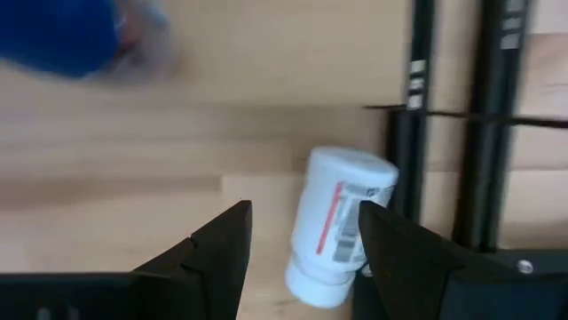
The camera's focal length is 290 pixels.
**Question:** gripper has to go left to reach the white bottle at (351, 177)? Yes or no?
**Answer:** No.

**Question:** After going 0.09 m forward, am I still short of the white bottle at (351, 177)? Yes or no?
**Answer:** No.

